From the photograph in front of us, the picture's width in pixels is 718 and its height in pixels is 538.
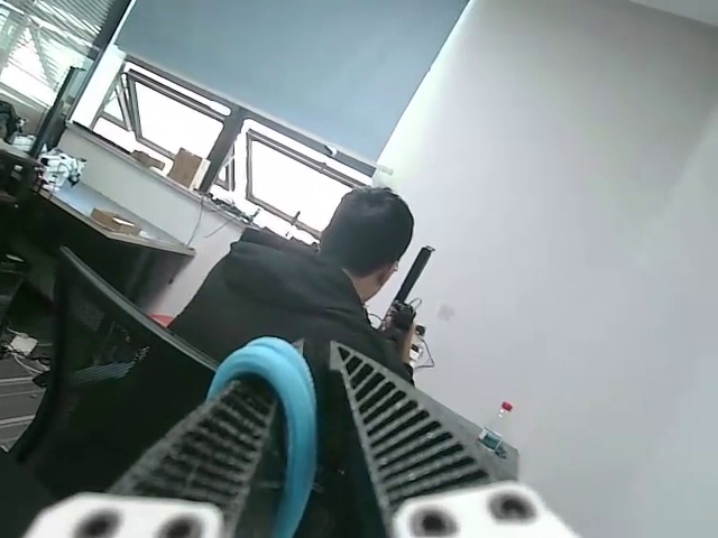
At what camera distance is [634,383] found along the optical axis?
1.83 meters

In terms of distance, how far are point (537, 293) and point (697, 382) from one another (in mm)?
602

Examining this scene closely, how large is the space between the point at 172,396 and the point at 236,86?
6.854 ft

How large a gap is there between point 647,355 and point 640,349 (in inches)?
1.32

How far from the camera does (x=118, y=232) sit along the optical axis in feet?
7.24

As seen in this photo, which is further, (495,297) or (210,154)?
(210,154)

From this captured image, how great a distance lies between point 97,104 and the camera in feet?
9.53

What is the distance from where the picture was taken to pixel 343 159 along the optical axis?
90.39 inches

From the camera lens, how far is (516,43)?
211.0 centimetres

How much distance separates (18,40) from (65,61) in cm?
23.8

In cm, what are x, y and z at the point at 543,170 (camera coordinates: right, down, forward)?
(75.4, -36.9, 201.6)

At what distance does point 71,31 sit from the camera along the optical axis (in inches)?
110.01

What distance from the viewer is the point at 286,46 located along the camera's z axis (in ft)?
8.03

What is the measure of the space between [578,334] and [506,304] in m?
0.28

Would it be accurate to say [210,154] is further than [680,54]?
Yes

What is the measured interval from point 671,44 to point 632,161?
1.592 ft

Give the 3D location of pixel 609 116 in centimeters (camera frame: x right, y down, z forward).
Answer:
(99.2, -57.3, 197.4)

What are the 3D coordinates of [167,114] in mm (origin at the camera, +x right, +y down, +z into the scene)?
(-1017, -822, 2807)

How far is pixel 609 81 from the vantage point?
6.532ft

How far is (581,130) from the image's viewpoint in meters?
2.00
